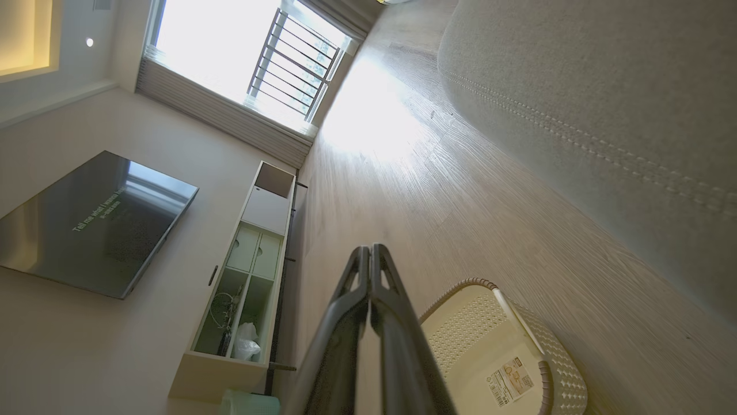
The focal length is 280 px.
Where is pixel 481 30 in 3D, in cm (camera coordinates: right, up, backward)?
(12.4, 19.4, -30.9)

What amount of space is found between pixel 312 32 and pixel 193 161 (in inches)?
75.71

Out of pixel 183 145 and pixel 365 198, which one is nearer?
pixel 365 198

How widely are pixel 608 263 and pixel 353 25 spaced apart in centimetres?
342.9

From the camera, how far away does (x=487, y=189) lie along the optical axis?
714 millimetres

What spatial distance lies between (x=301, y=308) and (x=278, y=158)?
2.482m

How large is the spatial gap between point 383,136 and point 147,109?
2.951m

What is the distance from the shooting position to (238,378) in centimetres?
126.9

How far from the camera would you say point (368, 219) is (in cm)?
128.5

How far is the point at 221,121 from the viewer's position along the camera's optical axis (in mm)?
3374

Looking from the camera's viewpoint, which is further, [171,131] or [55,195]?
[171,131]

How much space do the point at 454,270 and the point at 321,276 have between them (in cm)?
97.9

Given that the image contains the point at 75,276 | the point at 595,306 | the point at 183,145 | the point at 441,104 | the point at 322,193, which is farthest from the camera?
the point at 183,145

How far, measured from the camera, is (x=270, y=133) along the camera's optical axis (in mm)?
3508

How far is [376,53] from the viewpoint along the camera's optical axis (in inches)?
94.14

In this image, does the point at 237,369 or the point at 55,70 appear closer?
the point at 237,369

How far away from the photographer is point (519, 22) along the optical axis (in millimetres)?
261

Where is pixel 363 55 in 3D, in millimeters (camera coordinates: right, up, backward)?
(-48, 1513, -2837)

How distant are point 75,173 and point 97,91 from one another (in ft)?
5.023

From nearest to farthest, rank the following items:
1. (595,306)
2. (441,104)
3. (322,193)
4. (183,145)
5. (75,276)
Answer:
(595,306)
(441,104)
(75,276)
(322,193)
(183,145)

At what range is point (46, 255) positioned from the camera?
1.387m

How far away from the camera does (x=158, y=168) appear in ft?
7.890

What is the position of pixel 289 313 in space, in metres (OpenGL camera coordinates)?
(-0.495, -0.670, -1.806)
